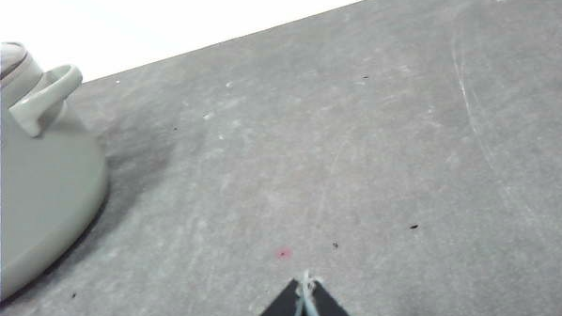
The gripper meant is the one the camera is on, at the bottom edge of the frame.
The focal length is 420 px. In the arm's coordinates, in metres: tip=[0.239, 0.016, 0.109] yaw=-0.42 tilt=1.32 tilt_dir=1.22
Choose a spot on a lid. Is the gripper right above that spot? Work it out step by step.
Lid: pixel (13, 53)
Spot straight below the gripper: below the image
Error right in the image ≈ -0.215 m
Error up in the image ≈ 0.242 m
Image right, in the arm's axes = (cos(yaw), sin(yaw)) = (cos(-0.42), sin(-0.42)) = (0.913, -0.408)
Image up, in the arm's axes = (-sin(yaw), cos(yaw)) = (0.408, 0.913)
Move = error right × image right + error up × image up = -0.215 × (0.913, -0.408) + 0.242 × (0.408, 0.913) = (-0.098, 0.309) m
New position = tip + move = (0.239, 0.016) + (-0.098, 0.309) = (0.141, 0.325) m
Distance to move = √((-0.098)² + 0.309²) = 0.324 m
Lined up (within 0.02 m)? 0.324 ≥ 0.02, so no
